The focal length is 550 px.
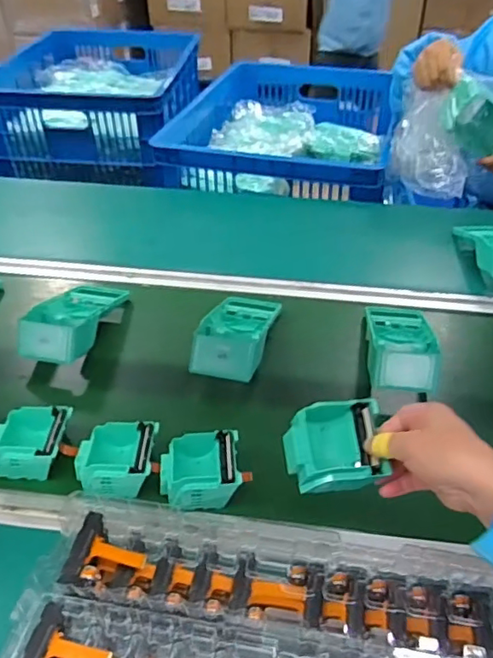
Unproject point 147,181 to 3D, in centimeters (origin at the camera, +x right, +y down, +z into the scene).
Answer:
(-27.2, -37.8, 164.8)

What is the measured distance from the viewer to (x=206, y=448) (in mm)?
566

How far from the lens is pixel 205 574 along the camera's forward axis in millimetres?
419

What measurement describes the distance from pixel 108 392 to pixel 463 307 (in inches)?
20.76

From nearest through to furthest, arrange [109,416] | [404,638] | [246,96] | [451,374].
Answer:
[404,638], [109,416], [451,374], [246,96]

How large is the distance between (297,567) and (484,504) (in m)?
0.159

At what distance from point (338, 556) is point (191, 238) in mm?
994

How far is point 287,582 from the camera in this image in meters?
0.420

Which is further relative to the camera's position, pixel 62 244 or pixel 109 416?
pixel 62 244

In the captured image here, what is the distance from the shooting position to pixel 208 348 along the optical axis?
679 mm

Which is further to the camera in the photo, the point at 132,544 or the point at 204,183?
the point at 204,183

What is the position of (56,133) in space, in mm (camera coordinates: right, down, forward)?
(-505, -490, 1634)

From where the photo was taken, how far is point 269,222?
1.292 metres

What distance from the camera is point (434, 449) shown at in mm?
402

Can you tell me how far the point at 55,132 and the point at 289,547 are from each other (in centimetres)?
148.7

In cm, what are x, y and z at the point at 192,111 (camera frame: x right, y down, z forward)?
(-13.3, -51.0, 152.8)

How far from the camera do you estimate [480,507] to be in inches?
14.68

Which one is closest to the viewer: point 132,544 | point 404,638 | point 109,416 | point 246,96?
point 404,638

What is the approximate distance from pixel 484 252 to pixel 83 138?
3.750 feet

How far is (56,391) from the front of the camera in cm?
70.7

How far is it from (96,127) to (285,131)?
49.5 centimetres

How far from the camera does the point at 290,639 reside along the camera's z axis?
373mm

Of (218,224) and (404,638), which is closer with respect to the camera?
(404,638)
